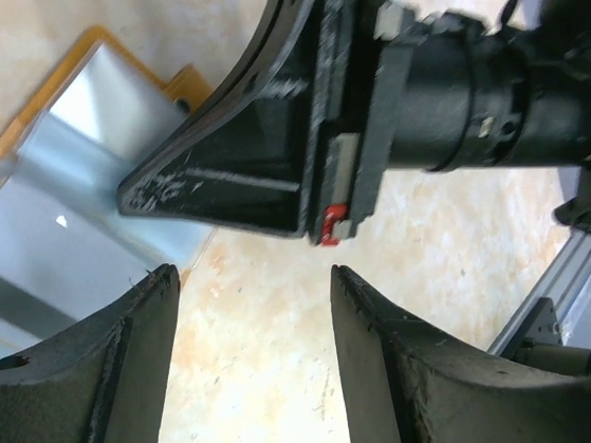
Seen from the camera, of the point at (558, 297) and the point at (545, 54) the further one is the point at (558, 297).
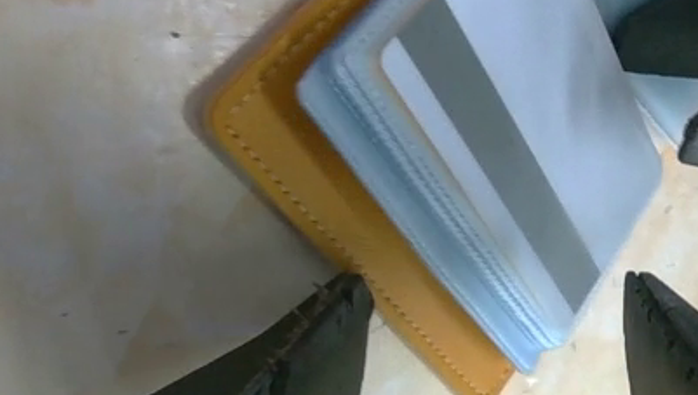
Seen from the camera, of the point at (637, 152) and the point at (63, 321) the further one is the point at (637, 152).
